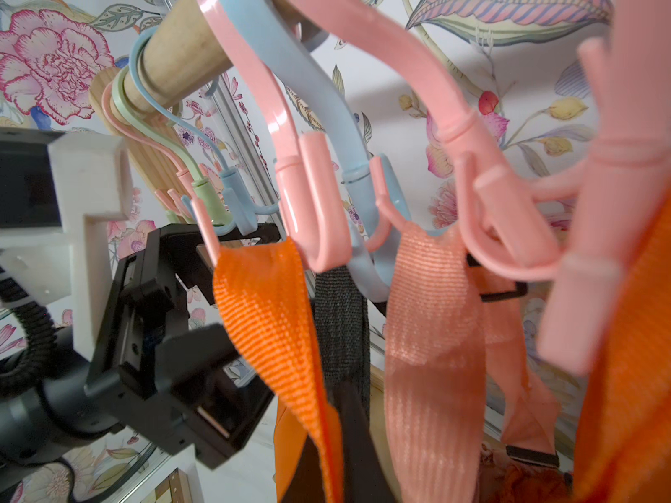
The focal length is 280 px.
What distance is the spot at pixel (285, 44) from the camera at?
A) 8.3 cm
B) 18.5 cm
C) 12.4 cm
A
Distance between the spot at pixel (84, 228) and the spot at pixel (40, 237) please
(in cm)
1.6 cm
Depth order question: does the spot at pixel (171, 413) come after the spot at pixel (100, 477) going away from the camera?
A) No
B) Yes
A
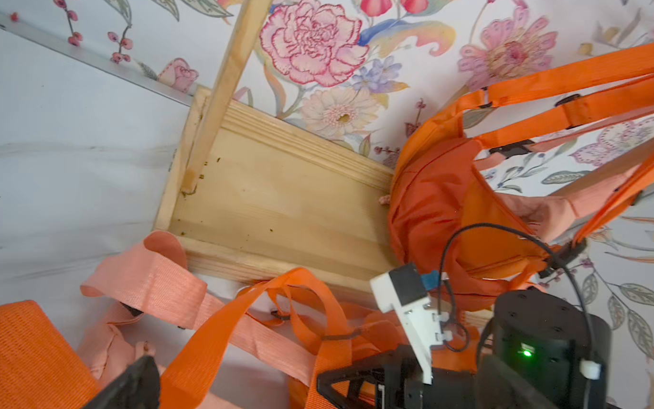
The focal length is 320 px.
What distance is the spot at pixel (127, 59) from the camera at?
A) 47.4 cm
B) 22.8 cm
A
Distance between the spot at pixel (284, 227) and the spot at pixel (127, 59) please
A) 33.8 cm
B) 74.2 cm
A
Depth order question: does the spot at pixel (183, 272) come after the spot at pixel (284, 227) going away from the camera?
A) No
B) Yes
A
